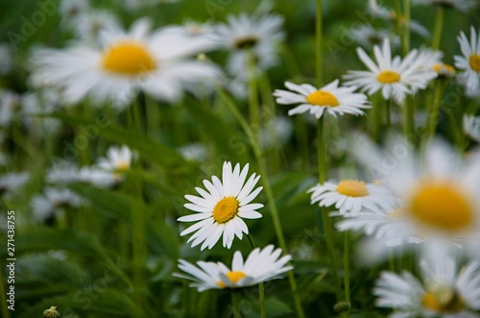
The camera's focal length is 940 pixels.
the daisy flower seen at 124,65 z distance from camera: 0.30 metres
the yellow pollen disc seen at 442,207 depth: 0.23 metres
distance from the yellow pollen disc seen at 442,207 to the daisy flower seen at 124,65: 0.12 metres
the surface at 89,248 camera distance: 0.35 metres
